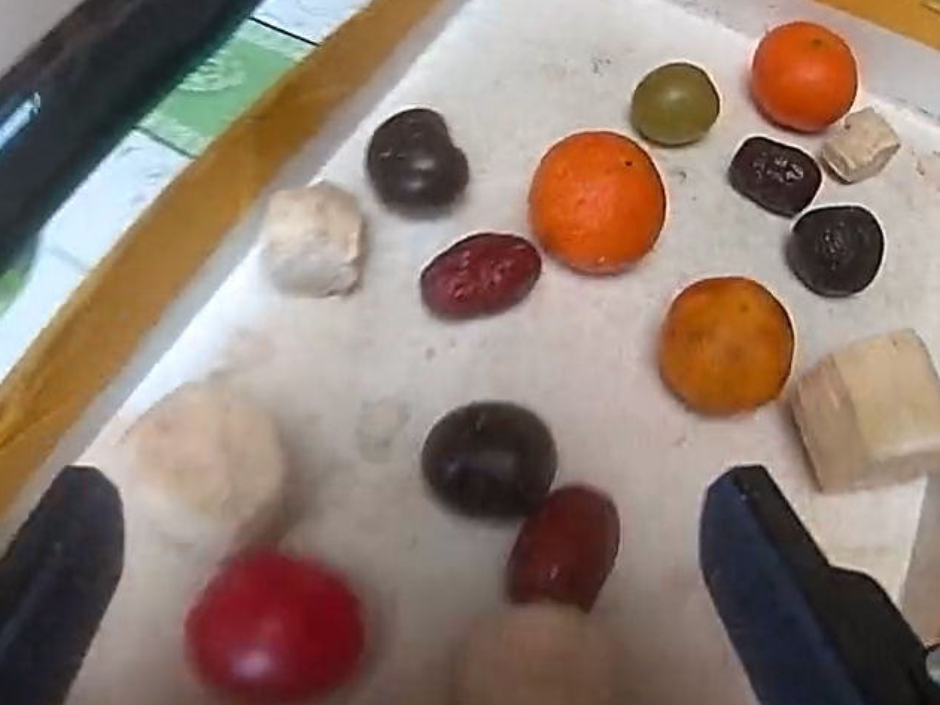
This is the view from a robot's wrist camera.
In the camera view, which way is the small orange at (599, 198) from the beige fruit chunk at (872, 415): left or right?
Left
Direction check: does moving the beige fruit chunk to the red tomato at (276, 623) mean going left or right in the image?
Left
In screen terms, is the beige fruit chunk up or down from the wrinkled red date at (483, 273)?
Down
right or left: where does the beige fruit chunk have to go to get to the wrinkled red date?
Left
Seen from the camera, does the red tomato at (276, 623) appear closer or farther than the small orange at (599, 198)?
Closer
The wrinkled red date is the goal; which way does the red tomato at (276, 623) move relative to the camera: farther or closer?
Farther
